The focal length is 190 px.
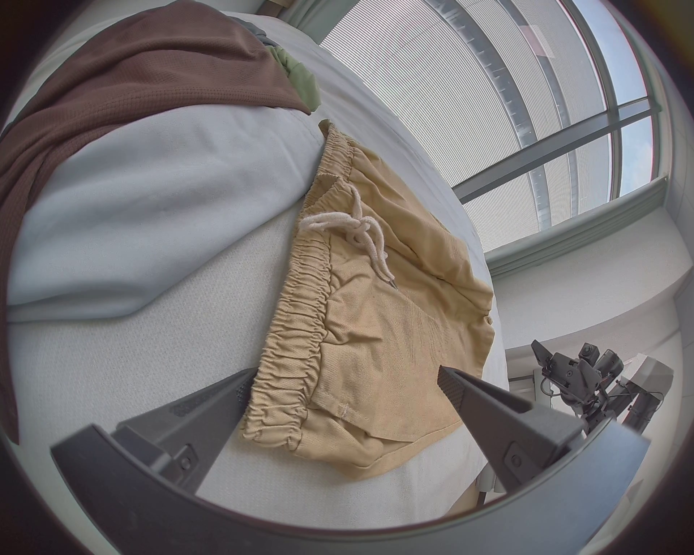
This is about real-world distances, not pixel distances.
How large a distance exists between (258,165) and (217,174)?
3.1cm

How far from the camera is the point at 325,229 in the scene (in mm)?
137

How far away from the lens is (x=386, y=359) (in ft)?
0.545

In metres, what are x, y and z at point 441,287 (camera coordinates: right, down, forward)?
(0.139, 0.012, 0.258)

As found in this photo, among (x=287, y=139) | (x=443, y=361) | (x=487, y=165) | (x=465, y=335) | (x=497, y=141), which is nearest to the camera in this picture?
(x=287, y=139)

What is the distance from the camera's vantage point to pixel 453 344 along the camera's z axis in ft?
0.921

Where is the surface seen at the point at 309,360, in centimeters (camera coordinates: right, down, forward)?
(-2.1, 4.6, 10.0)

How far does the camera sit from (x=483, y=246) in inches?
59.80

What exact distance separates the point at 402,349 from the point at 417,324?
49 mm

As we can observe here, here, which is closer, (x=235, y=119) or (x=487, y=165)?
(x=235, y=119)

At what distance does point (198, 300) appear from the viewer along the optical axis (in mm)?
84

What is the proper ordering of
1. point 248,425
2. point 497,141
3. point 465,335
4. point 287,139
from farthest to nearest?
point 497,141
point 465,335
point 287,139
point 248,425

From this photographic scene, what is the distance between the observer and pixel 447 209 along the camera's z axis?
1.997 feet

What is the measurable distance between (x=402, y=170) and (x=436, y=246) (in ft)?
0.878

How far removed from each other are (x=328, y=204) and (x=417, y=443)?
252 millimetres

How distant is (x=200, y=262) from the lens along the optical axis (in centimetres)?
8.6

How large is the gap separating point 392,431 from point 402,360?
0.071 m

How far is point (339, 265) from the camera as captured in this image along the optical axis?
14.0 cm

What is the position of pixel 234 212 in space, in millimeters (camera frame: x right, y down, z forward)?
(-68, -40, 99)

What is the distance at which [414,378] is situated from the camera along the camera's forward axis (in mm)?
188

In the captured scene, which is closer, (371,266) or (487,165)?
(371,266)

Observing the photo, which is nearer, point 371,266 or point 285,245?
point 285,245

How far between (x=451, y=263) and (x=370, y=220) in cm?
14.5
